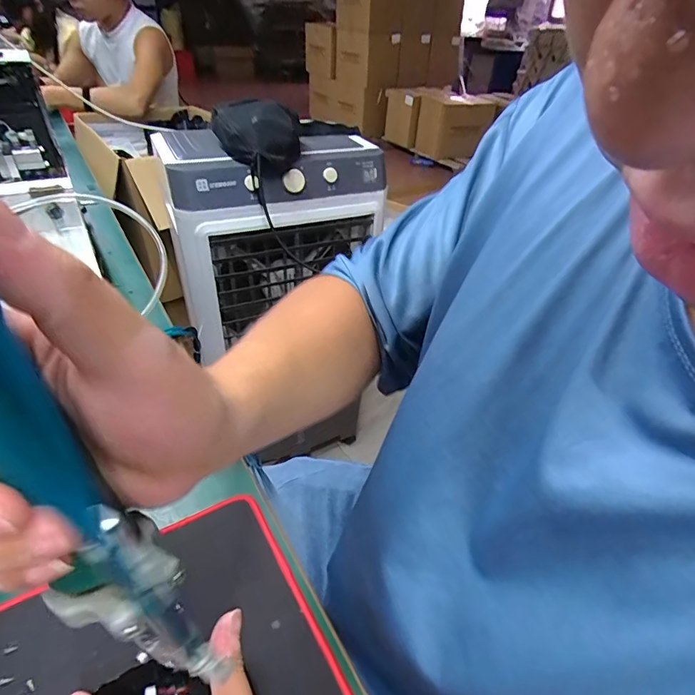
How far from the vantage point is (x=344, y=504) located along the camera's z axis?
530 mm

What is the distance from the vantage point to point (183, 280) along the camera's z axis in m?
1.033

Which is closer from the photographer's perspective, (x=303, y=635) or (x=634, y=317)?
(x=634, y=317)

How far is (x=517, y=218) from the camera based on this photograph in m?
0.254

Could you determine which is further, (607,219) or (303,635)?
(303,635)

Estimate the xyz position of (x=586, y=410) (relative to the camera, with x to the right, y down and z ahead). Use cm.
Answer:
(10.6, 2.8, 19.6)

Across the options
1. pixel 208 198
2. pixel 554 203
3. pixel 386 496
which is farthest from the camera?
pixel 208 198

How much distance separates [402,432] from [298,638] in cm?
17.4

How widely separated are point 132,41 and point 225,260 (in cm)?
94.3

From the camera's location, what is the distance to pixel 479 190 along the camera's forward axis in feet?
0.946

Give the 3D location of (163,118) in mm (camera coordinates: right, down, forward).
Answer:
(-534, -662, 1280)

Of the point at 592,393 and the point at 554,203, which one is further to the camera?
the point at 554,203

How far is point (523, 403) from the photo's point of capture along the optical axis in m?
0.232

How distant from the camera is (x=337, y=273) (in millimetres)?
373

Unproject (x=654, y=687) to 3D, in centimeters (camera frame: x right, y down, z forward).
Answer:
(11.3, 12.5, 16.2)

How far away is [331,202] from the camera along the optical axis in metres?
0.832

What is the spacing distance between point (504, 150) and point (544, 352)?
0.463 feet

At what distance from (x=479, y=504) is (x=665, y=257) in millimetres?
186

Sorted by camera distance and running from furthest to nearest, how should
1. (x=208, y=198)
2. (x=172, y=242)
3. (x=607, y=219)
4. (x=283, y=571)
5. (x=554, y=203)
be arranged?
(x=172, y=242) > (x=208, y=198) > (x=283, y=571) > (x=554, y=203) > (x=607, y=219)

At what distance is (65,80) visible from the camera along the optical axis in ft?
4.360

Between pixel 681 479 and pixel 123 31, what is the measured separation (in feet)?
5.290

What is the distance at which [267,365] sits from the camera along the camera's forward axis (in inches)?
9.67

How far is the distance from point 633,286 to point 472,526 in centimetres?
14.8
